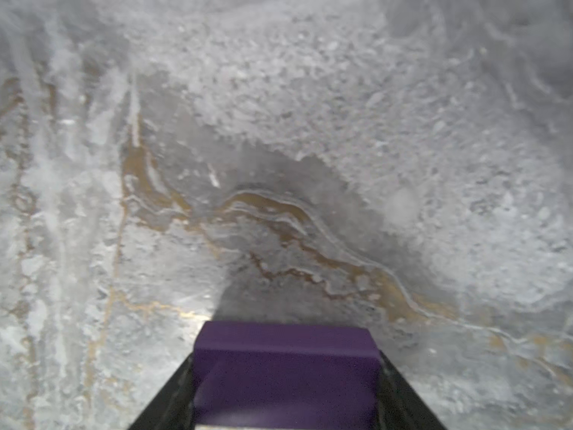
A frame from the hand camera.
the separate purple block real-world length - 6.0 centimeters
